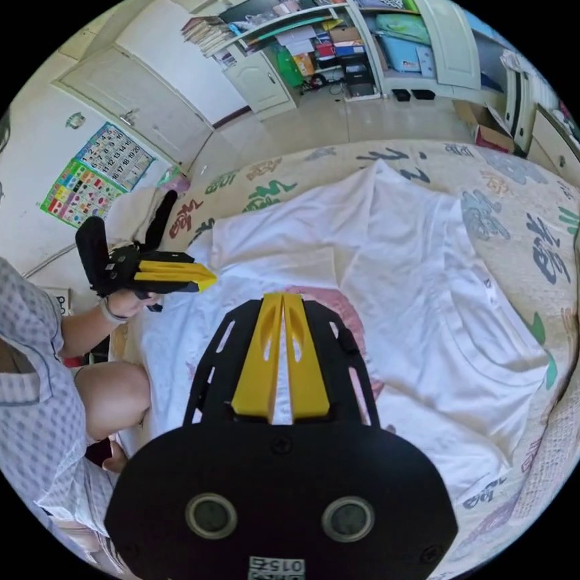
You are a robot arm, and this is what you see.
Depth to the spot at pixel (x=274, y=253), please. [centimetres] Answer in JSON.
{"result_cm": 27.3}
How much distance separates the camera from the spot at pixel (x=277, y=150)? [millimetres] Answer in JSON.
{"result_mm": 1206}
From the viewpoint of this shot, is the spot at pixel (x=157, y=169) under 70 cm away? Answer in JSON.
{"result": false}
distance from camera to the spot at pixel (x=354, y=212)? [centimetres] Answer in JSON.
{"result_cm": 24.2}
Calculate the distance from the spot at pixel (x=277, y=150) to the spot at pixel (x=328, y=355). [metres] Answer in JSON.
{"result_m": 1.567}
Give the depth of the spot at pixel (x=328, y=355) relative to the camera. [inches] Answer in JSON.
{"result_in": 3.0}
